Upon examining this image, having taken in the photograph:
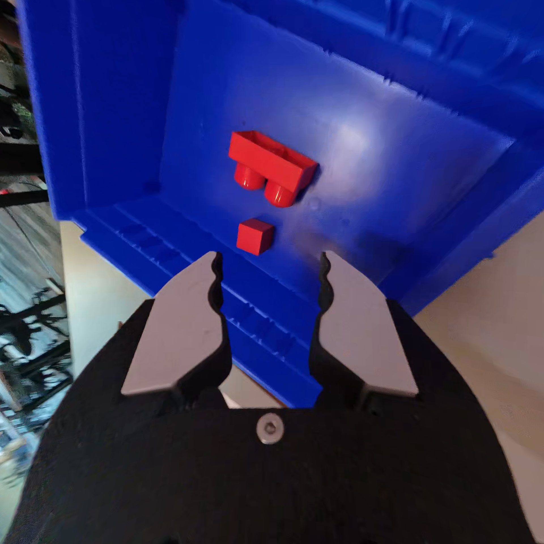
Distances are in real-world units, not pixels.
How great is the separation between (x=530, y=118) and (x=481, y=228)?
2.06 inches

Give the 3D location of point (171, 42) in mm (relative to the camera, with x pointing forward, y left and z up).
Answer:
(194, 85, 195)

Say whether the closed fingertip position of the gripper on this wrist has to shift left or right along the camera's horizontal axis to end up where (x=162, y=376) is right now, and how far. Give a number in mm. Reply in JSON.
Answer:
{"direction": "left", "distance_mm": 30}

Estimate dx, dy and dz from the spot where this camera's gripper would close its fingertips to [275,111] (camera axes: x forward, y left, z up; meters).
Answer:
(0.042, -0.003, 0.119)

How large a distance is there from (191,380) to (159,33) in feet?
0.86

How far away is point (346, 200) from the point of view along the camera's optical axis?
188mm

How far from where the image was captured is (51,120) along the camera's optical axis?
0.544 feet

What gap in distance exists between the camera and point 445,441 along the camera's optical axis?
0.05m

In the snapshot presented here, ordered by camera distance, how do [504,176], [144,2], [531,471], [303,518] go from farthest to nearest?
[531,471] > [144,2] > [504,176] > [303,518]

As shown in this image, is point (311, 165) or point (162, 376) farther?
point (311, 165)

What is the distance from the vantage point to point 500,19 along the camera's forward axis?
2.85 inches

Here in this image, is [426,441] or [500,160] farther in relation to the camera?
[500,160]

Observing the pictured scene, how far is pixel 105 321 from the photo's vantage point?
49.5cm

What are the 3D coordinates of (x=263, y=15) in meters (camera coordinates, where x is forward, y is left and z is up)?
(0.158, 0.006, 0.177)

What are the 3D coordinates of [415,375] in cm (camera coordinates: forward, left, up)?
(6.3, -4.0, -2.9)

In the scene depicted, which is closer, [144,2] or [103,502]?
[103,502]

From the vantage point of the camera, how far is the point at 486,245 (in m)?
0.12

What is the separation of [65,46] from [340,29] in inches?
6.88

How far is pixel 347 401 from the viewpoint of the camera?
0.07m

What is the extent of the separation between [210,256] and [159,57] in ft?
0.66

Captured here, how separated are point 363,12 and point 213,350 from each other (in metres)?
0.16

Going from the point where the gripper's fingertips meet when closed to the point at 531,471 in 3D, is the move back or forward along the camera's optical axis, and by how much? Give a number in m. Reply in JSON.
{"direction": "forward", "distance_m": 0.069}

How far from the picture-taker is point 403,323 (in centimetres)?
7.9

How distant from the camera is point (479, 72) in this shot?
0.321 ft

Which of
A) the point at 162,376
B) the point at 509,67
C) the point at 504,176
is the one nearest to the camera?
the point at 162,376

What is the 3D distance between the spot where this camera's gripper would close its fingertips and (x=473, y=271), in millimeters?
153
